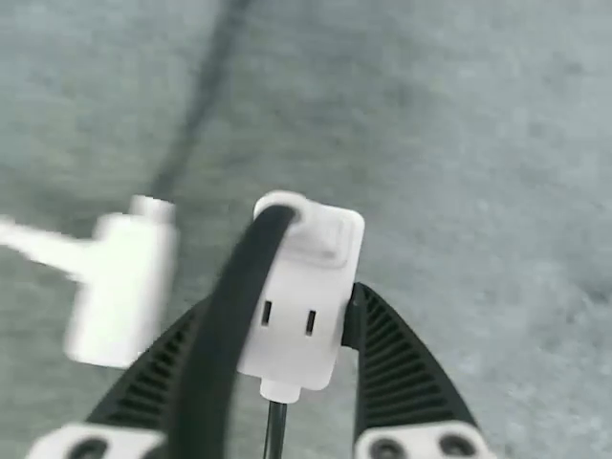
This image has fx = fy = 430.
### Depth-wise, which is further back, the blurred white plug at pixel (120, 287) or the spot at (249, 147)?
The spot at (249, 147)

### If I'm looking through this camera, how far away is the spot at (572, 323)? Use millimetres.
About 198 mm

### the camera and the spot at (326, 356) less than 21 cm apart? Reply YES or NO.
YES

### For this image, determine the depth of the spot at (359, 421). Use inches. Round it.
About 3 in

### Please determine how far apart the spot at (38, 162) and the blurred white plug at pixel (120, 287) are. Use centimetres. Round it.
About 7 cm

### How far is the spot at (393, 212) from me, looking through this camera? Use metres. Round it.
About 0.19 m

